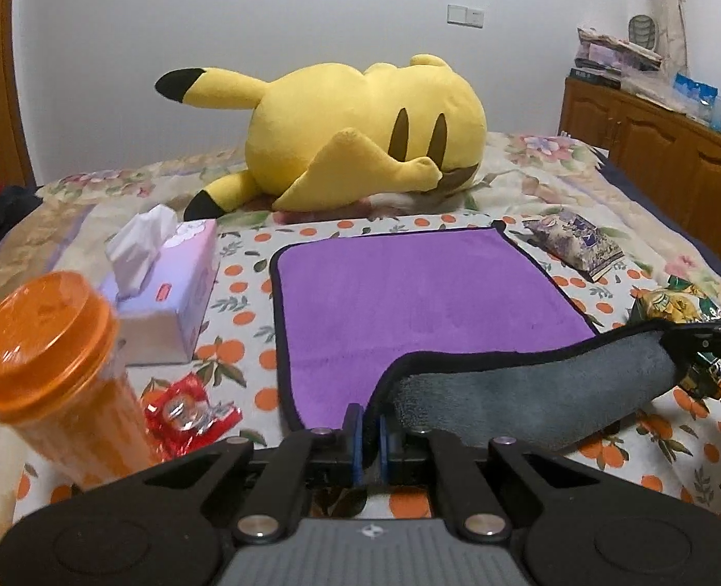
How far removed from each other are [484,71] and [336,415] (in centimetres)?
176.7

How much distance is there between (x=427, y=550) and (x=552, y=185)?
33.25 inches

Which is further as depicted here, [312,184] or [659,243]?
[659,243]

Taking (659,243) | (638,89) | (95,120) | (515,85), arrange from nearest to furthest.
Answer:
(659,243), (638,89), (95,120), (515,85)

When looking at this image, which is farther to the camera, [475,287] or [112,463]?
[475,287]

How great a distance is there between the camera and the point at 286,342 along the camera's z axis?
30.7 centimetres

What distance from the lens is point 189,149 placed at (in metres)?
1.45

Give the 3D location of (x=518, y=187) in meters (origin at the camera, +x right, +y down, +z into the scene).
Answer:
(0.310, -0.215, 0.699)

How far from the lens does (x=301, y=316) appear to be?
13.20 inches

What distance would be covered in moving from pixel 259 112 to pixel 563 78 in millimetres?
1775

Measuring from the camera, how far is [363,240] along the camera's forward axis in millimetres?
454

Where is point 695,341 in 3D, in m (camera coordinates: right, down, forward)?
(0.240, 0.029, 0.196)

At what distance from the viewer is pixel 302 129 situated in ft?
1.63

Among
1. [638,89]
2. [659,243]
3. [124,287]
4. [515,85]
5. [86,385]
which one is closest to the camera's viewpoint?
[86,385]

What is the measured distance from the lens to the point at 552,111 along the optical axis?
5.414 ft

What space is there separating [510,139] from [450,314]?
2.638 feet

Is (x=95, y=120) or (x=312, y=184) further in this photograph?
(x=95, y=120)

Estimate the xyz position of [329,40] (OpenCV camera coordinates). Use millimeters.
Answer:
(-134, -1033, 1318)

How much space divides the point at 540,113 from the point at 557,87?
179 mm

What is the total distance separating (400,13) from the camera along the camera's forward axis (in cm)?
129.0

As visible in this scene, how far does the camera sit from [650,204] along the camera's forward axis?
0.75 meters

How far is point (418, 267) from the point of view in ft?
1.33

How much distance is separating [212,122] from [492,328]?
1.51 m
